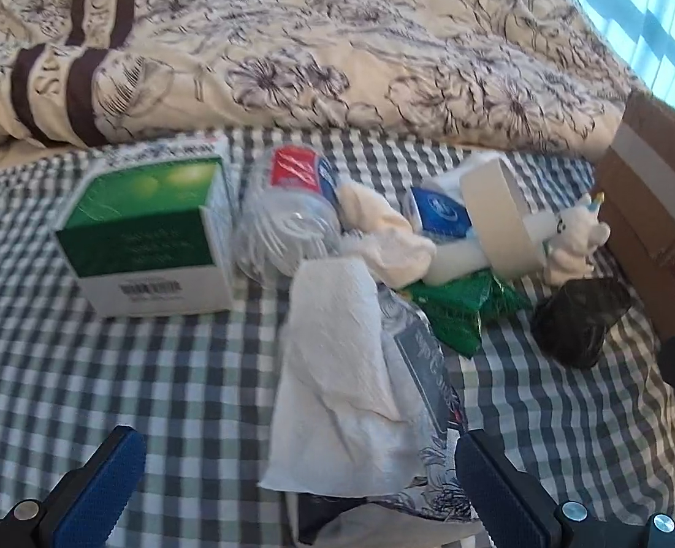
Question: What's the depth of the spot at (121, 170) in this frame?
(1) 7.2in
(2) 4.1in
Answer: (1) 7.2in

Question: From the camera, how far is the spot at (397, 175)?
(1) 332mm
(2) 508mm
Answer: (1) 332mm

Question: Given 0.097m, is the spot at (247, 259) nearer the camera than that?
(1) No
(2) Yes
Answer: (1) No

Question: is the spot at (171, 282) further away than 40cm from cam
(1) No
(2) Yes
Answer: (1) No

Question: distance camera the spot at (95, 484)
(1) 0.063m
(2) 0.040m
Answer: (1) 0.063m

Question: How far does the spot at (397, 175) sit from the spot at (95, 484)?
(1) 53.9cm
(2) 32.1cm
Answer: (2) 32.1cm

